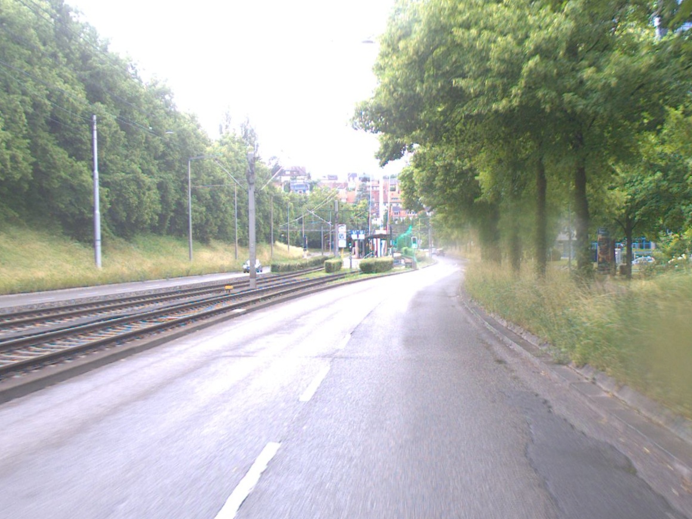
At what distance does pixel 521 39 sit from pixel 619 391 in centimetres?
801

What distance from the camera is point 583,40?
58.7ft

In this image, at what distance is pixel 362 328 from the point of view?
22246mm

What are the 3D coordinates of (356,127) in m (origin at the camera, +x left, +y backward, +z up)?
(-0.21, -19.05, 2.49)

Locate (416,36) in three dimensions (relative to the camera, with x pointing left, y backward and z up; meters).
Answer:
(-1.30, -17.61, 3.90)

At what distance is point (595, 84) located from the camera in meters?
16.0

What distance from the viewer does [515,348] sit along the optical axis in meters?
17.3

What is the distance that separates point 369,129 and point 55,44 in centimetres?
5780

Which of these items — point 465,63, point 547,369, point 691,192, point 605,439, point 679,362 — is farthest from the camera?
point 691,192

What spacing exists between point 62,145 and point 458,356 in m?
58.8

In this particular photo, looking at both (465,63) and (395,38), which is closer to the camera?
(465,63)

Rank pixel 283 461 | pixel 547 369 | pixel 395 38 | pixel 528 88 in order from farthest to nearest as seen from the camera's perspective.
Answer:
pixel 395 38, pixel 528 88, pixel 547 369, pixel 283 461

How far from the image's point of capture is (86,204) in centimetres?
6676

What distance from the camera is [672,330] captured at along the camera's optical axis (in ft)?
35.5

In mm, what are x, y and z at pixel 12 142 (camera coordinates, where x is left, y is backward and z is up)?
(19022, -56987, 6427)

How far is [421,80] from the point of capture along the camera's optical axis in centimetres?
1765

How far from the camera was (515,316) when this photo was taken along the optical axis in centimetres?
2070

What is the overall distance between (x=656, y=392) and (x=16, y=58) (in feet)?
183

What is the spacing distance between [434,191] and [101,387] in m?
31.7

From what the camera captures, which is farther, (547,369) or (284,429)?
(547,369)

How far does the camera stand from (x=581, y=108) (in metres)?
16.2

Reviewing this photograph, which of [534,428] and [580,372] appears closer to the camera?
[534,428]

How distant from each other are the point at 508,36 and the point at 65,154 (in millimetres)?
58041
